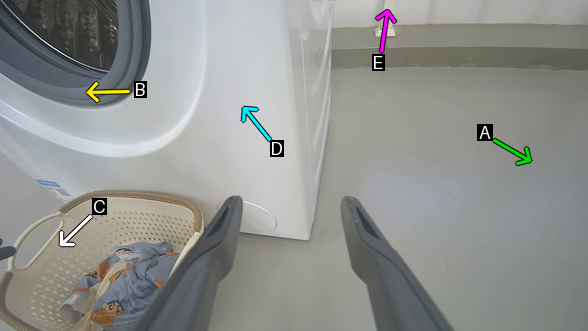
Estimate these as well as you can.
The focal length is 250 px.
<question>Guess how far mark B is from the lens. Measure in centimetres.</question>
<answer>29.5 centimeters</answer>
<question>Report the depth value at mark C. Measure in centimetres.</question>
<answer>38.8 centimeters</answer>
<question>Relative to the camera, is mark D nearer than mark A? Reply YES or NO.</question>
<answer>YES</answer>
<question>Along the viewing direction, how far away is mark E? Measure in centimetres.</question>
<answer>84.4 centimeters</answer>
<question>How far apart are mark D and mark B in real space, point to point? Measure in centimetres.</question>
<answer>21.4 centimeters</answer>
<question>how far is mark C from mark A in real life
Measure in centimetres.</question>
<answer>92.3 centimeters</answer>
